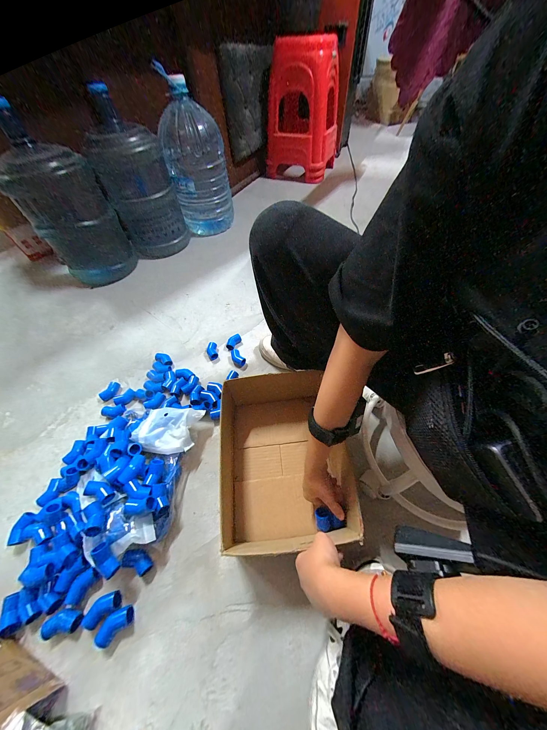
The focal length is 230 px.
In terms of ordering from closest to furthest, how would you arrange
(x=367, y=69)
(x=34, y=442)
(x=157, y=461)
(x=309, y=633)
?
(x=309, y=633) → (x=157, y=461) → (x=34, y=442) → (x=367, y=69)

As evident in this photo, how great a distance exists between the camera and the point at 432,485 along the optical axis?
344 mm

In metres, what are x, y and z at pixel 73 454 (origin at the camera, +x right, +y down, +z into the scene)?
(-0.451, 0.203, 0.523)

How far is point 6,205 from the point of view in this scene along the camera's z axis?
74.0cm

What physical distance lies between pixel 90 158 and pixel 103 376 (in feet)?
1.964

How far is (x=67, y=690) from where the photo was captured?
0.348 metres

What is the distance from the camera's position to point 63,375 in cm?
66.4

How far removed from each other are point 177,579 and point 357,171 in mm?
2006

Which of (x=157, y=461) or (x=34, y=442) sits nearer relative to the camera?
(x=157, y=461)

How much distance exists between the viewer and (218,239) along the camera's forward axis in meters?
1.119

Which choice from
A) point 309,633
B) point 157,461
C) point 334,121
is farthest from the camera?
point 334,121

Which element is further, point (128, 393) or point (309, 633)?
point (128, 393)

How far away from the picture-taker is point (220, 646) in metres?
0.374

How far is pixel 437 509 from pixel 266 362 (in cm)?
49.0

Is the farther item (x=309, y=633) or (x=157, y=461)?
(x=157, y=461)

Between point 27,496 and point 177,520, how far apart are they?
0.336 metres

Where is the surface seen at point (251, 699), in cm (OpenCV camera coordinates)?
(-3.2, 49.5, 34.4)

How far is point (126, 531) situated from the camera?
16.00 inches

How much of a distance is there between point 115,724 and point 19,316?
1015mm

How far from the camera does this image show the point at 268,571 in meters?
0.427

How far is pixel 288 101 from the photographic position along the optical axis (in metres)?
1.142

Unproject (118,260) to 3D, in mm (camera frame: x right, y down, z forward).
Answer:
(-599, -401, 894)

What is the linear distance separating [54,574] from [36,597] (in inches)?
1.43
